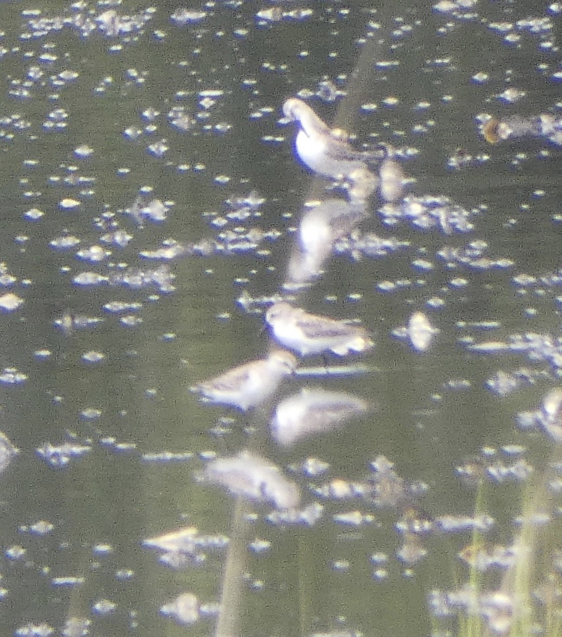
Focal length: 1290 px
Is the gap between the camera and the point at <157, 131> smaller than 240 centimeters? Yes
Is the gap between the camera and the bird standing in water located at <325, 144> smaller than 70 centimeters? No
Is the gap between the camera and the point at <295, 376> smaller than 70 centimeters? No
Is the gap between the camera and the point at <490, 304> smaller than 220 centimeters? Yes
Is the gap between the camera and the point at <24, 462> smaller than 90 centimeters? No
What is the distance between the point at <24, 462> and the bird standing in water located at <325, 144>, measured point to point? 52.4 centimeters
